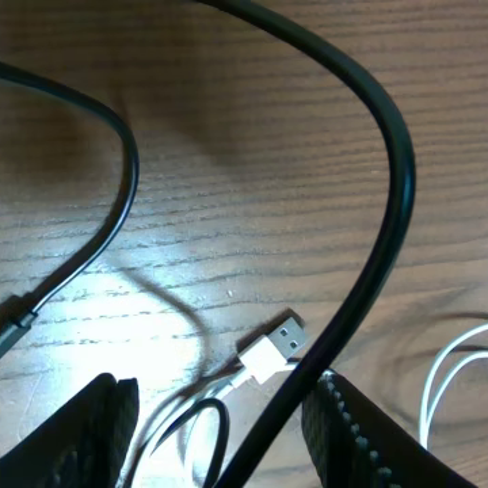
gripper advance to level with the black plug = 45 mm.
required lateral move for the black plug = Left.
